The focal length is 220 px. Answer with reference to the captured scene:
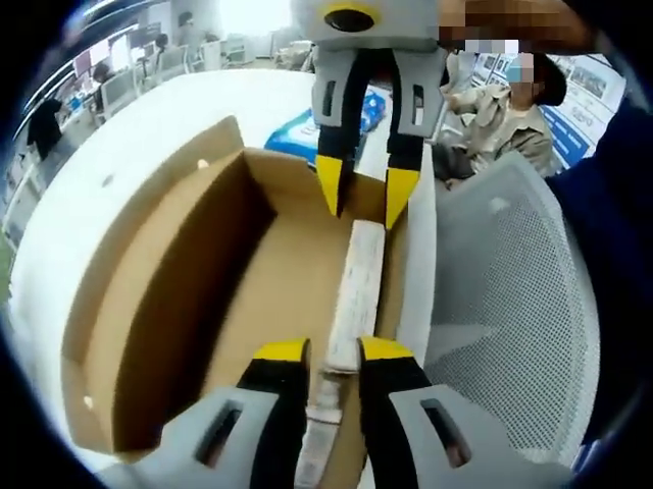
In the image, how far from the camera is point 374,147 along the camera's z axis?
36.0 centimetres

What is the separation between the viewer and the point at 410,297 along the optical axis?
0.218m

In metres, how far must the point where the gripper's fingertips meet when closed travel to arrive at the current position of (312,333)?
0.065

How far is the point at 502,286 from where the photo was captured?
0.591ft

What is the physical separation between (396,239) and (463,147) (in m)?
1.017

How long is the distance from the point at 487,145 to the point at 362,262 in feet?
3.172

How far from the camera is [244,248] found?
212 mm

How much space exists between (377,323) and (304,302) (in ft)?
0.257

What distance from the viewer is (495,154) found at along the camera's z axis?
2.265 ft

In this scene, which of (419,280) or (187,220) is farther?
(419,280)

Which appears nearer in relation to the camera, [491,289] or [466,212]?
[491,289]

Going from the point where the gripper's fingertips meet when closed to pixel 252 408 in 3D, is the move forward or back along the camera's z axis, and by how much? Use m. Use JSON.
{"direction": "back", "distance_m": 0.076}

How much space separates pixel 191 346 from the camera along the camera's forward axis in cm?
14.3

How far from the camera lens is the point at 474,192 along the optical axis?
10.11 inches

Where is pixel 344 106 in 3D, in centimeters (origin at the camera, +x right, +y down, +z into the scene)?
(0.6, -9.1, 12.3)

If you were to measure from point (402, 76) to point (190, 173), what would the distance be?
254 mm

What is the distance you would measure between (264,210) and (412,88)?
19.0 centimetres

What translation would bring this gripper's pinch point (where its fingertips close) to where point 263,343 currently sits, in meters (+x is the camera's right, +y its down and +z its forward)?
(-0.060, 0.039, 0.043)

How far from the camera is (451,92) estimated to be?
44.18 inches

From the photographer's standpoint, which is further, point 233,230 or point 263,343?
point 233,230

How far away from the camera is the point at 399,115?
111 mm

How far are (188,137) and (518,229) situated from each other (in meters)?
0.559

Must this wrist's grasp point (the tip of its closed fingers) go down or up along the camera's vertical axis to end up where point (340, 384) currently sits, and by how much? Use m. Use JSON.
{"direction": "down", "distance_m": 0.062}

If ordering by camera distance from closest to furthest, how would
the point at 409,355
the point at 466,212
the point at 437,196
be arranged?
the point at 409,355 → the point at 466,212 → the point at 437,196

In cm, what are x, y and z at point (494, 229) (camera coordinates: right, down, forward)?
(20.2, -1.6, 21.8)

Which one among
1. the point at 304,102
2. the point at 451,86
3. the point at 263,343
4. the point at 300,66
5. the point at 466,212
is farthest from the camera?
the point at 300,66

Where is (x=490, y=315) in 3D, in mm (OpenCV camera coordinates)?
(168, 79, 179)
